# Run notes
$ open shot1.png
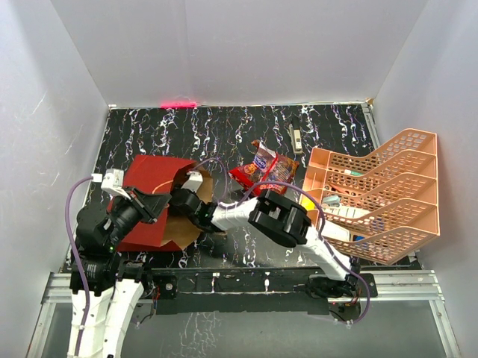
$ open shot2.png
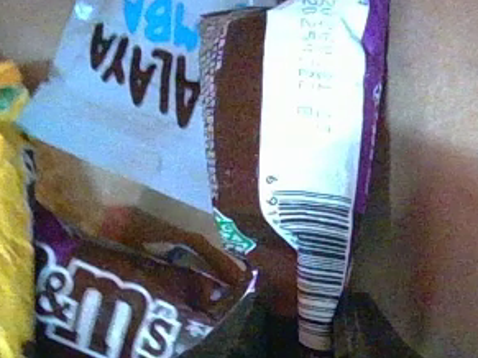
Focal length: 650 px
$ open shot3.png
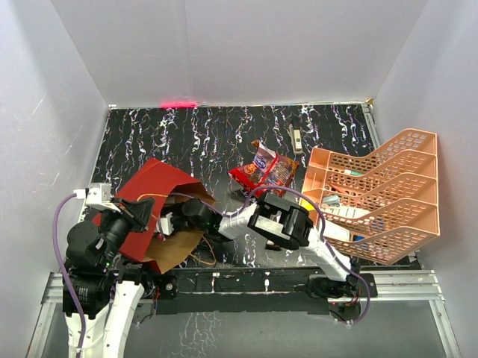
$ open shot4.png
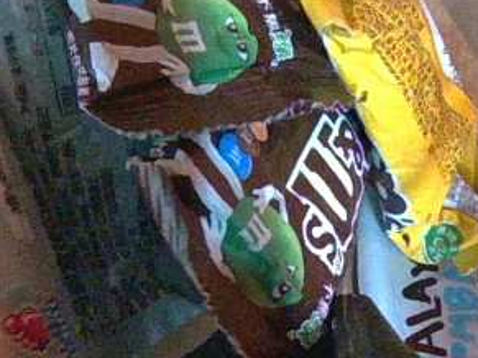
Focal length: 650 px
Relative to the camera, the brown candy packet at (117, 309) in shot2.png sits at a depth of 17.0 cm.
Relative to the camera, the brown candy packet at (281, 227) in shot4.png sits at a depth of 12.7 cm.
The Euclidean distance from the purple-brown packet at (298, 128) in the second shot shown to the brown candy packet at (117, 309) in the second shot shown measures 7.1 cm.
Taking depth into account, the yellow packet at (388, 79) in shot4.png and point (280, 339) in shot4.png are 7.7 cm apart.
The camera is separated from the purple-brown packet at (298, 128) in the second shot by 13.5 cm.
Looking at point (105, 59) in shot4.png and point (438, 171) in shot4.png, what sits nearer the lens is point (105, 59) in shot4.png.
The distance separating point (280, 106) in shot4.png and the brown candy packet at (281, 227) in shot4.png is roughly 2.8 cm.
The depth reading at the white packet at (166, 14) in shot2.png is 16.8 cm.
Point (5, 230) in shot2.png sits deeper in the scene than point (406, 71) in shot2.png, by 2.3 cm.
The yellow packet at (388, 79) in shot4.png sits 16.2 cm from the camera.
